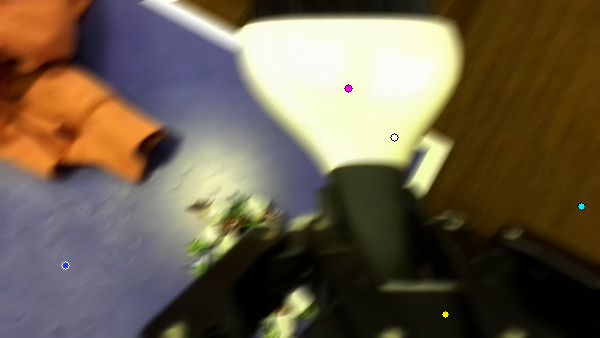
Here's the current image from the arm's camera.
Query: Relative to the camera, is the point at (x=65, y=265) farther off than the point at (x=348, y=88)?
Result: Yes.
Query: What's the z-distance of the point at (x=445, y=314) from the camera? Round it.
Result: Approximately 9 centimetres.
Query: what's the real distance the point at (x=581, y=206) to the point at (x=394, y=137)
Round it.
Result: Around 118 centimetres.
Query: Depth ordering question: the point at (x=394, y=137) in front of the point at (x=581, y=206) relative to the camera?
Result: Yes.
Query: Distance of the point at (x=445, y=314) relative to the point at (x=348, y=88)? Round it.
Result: Approximately 11 centimetres.
